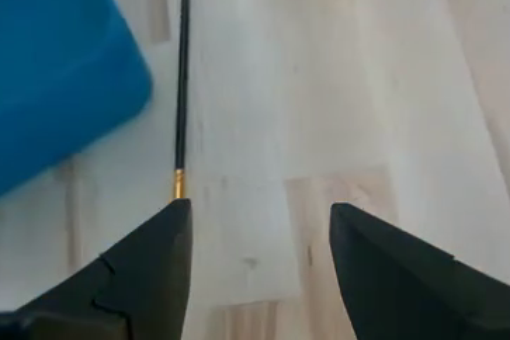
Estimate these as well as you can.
the dark brush seen at (x=183, y=52) sideways correction = left 0.029 m
fingertip plane to the dark brush seen at (x=183, y=52) = 0.130 m
required vertical fingertip shift to the dark brush seen at (x=183, y=52), wrist frame = up 0.019 m
